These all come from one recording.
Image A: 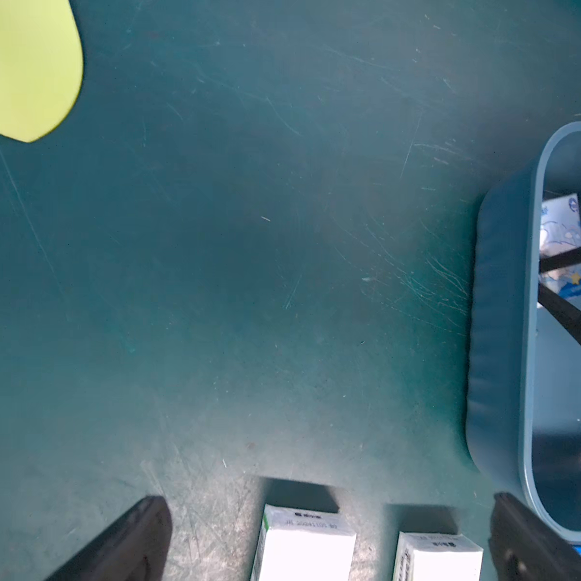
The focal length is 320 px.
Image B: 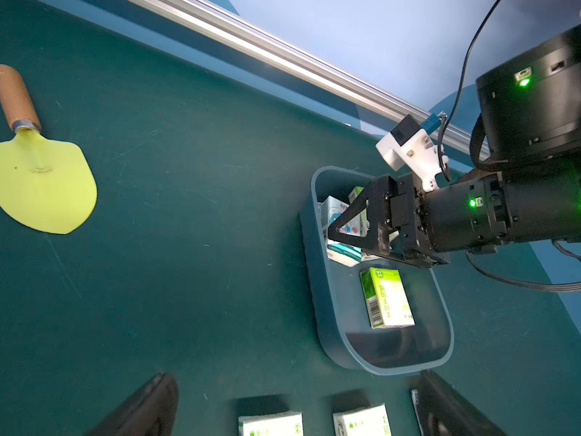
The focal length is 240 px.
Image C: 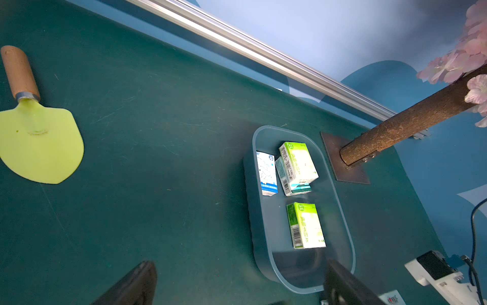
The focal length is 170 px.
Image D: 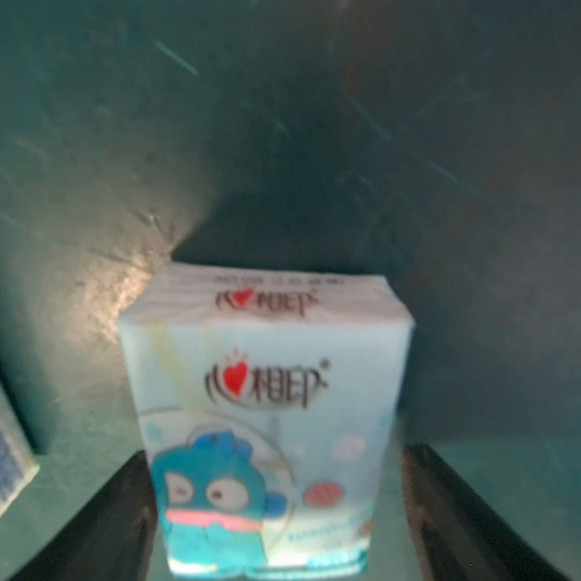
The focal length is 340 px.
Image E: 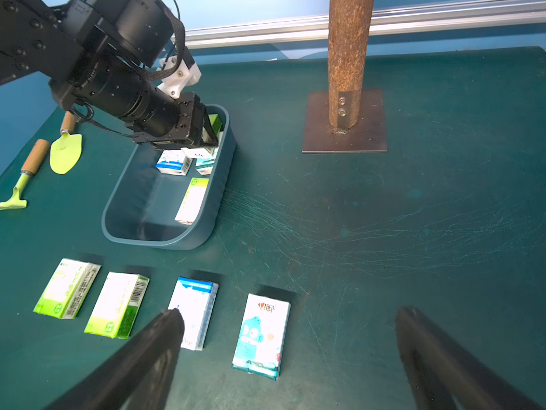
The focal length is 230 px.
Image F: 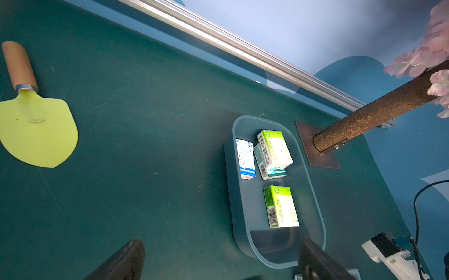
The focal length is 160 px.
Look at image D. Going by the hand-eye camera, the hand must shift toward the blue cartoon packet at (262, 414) up.
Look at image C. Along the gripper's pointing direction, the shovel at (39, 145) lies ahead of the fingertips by 5.0 inches.
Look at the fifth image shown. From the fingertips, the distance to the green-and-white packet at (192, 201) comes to 12.7 inches.
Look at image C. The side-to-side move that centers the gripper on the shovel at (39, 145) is 9.4 inches left.
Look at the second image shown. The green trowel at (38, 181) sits 11.4 inches from the gripper's fingertips.
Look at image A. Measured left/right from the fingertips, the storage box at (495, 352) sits 4.2 inches right.
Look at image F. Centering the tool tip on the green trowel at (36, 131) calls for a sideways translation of 9.4 inches left.
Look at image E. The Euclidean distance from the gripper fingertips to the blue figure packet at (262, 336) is 8.2 inches.
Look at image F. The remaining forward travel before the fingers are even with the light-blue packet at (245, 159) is 7.7 inches.
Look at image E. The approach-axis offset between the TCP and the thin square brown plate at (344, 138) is 13.9 inches.
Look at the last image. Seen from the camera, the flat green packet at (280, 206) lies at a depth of 11.3 inches.
